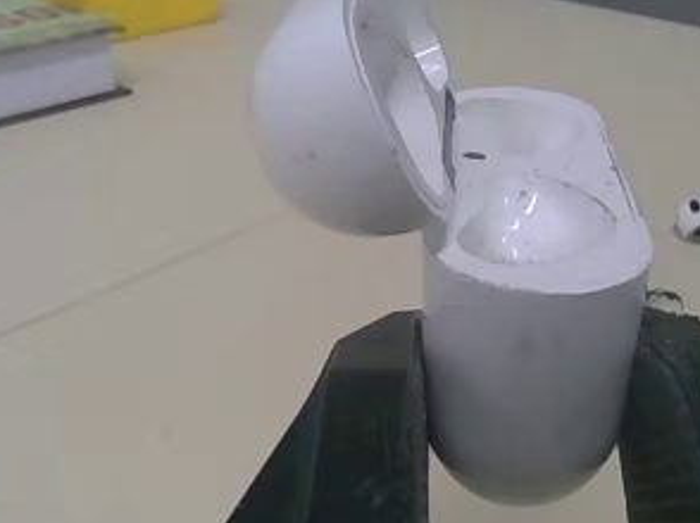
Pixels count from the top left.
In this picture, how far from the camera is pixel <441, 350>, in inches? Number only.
3.3
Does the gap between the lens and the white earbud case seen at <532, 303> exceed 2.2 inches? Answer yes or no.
yes
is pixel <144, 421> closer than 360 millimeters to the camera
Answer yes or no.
yes
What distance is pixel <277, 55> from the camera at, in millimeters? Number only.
76
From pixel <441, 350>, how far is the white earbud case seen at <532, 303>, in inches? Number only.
0.5
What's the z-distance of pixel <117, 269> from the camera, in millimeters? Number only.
327
